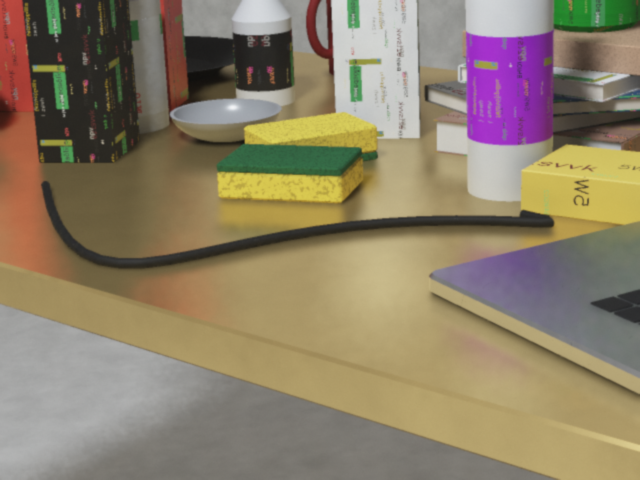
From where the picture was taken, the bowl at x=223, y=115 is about 49.6in away.
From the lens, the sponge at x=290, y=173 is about 40.4in away.
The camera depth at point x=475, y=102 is 39.6in.
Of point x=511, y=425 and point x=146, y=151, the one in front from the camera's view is point x=511, y=425.
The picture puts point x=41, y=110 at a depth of 45.5in.
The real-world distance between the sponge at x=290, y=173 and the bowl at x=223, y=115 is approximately 9.8in.
